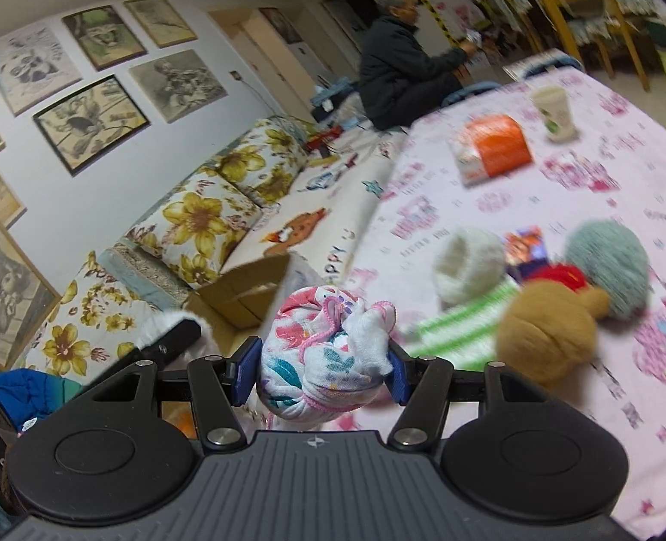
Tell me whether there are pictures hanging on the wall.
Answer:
Yes, several framed pictures are hanging on the wall.
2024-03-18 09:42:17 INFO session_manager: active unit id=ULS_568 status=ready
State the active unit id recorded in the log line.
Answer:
The active unit id is ULS_568.
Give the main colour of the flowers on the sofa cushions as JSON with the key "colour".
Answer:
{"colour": "yellow"}
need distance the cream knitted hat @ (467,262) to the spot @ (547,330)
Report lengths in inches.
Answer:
3.9 in.
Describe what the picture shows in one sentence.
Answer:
A black gripper holds a bundled patterned cloth in front of a table with a pink-patterned cover and several soft items on it, with a cushioned sofa, framed pictures and a seated person beyond.
